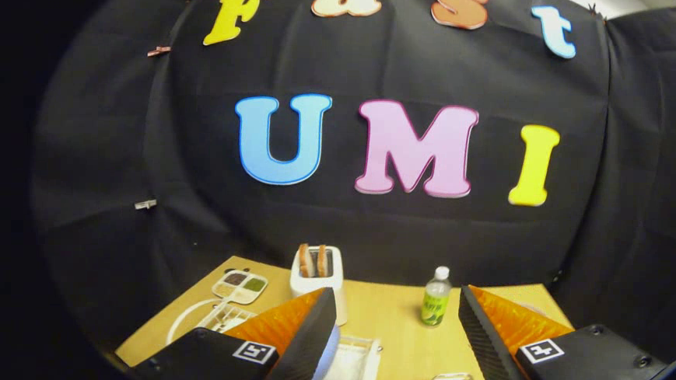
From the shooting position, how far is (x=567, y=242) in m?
0.671

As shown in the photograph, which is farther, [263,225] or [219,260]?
[219,260]

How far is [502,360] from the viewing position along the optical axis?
0.185 feet

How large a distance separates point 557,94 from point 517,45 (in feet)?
0.790

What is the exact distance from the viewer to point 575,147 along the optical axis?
0.587 meters

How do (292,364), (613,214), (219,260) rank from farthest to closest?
(219,260) > (613,214) > (292,364)

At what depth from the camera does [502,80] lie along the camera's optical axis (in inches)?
23.48

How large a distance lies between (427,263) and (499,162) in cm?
44.9

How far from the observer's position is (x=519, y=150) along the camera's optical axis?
64.0 cm

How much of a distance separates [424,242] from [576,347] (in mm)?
765

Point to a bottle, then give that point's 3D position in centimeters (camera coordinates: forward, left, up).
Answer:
[436, 298], at (49.0, -20.3, -28.0)

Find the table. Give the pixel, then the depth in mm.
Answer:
[397,332], 528 mm

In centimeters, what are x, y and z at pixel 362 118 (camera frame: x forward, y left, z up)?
(71.2, -6.5, 23.8)

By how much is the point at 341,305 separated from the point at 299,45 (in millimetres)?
858

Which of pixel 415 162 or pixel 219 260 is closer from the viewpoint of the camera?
pixel 415 162

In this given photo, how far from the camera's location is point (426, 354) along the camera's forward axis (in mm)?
440

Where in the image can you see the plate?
(324,363)

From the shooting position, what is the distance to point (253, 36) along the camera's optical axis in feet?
2.338

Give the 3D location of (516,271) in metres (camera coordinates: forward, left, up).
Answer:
(0.734, -0.644, -0.365)

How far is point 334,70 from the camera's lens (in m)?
0.694
